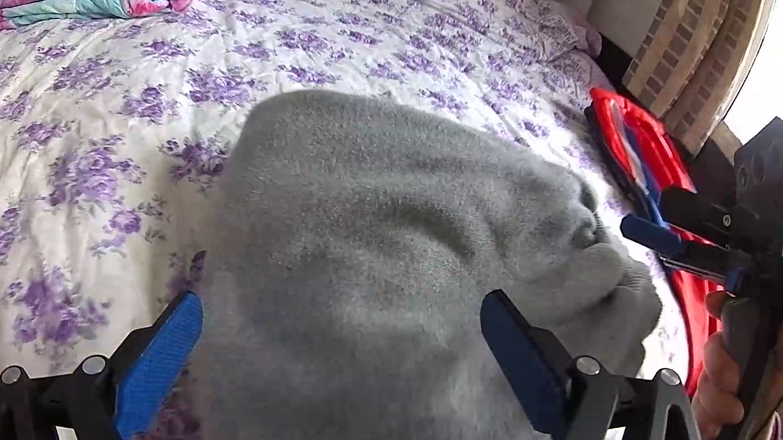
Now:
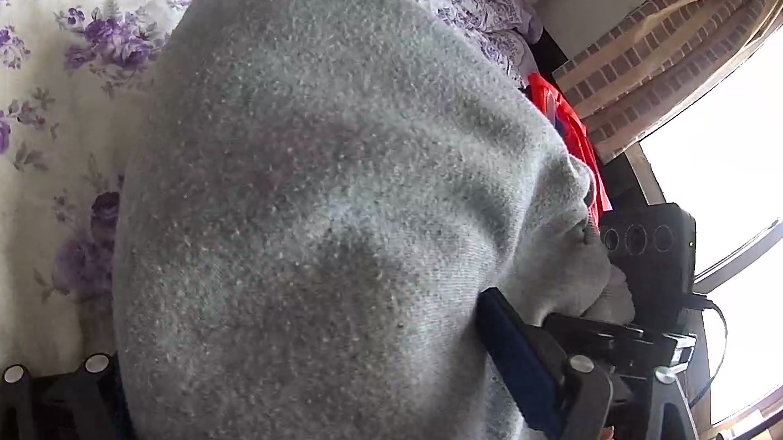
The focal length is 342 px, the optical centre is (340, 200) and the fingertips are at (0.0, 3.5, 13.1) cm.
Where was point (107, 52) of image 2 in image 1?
[199, 167]
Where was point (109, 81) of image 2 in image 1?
[202, 186]
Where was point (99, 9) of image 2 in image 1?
[188, 138]
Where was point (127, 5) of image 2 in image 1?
[207, 132]
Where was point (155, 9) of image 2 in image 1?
[228, 131]
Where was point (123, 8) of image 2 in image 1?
[204, 134]
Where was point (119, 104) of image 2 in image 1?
[211, 199]
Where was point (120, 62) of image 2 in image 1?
[209, 172]
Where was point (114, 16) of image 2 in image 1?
[199, 142]
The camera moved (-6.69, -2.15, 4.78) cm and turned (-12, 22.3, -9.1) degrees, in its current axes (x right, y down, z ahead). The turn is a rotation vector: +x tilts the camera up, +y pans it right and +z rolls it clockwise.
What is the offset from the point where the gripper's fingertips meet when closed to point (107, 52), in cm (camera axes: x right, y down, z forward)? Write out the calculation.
In image 1: (199, 167)
Lens distortion: too large to triangulate
Estimated depth ≈ 11.4 cm
Right of the camera ≈ -10.2 cm
Down from the camera ≈ -6.5 cm
Offset = (right, down, depth) - fingertips = (-10.2, -6.5, 11.4) - (0.0, 3.5, 13.1) = (-10.2, -10.0, -1.7) cm
Between the fingers? no
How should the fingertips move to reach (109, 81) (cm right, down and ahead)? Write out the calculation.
In image 1: (202, 186)
Lens distortion: too large to triangulate
Estimated depth ≈ 11.1 cm
Right of the camera ≈ -9.5 cm
Down from the camera ≈ -4.9 cm
Offset = (right, down, depth) - fingertips = (-9.5, -4.9, 11.1) - (0.0, 3.5, 13.1) = (-9.5, -8.4, -2.0) cm
Between the fingers? no
